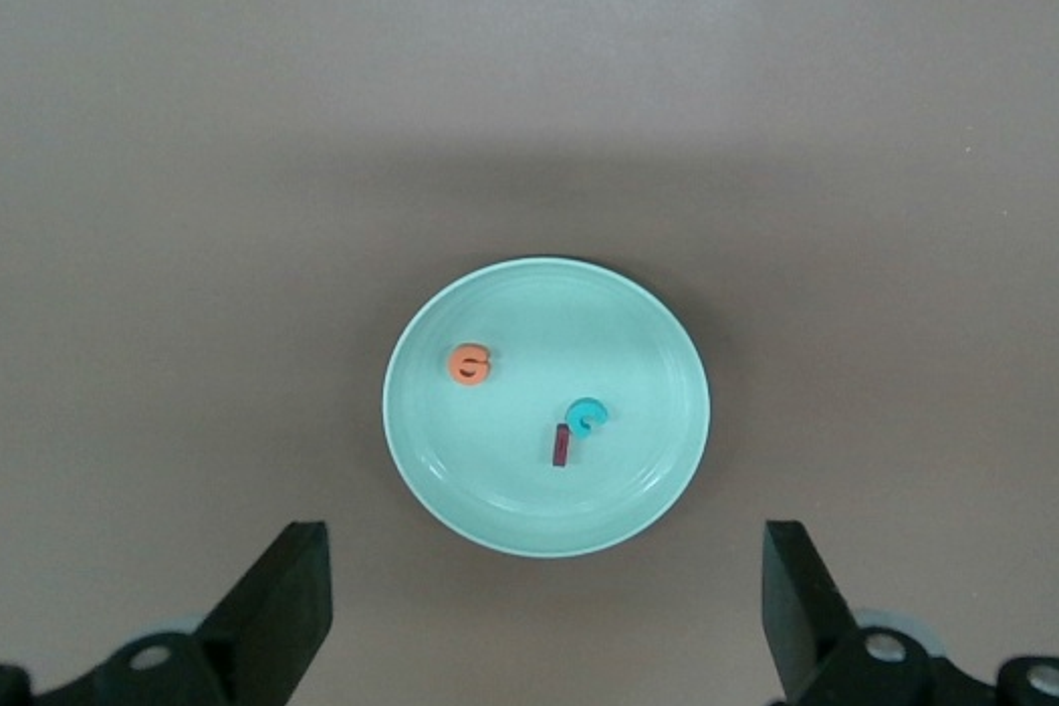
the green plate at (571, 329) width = 19.6cm
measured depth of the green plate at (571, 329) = 48.2cm
